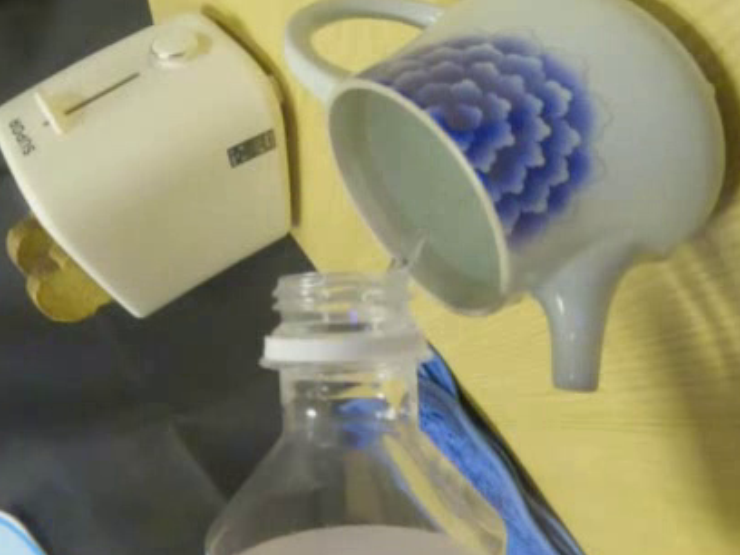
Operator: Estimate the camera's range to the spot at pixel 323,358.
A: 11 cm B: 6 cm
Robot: A
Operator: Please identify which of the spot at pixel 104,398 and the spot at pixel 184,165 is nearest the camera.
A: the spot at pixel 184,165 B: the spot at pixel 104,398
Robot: A
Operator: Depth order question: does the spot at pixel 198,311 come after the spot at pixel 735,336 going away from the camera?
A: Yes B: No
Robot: A
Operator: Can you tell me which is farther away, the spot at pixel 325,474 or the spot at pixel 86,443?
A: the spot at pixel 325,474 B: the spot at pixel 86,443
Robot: B
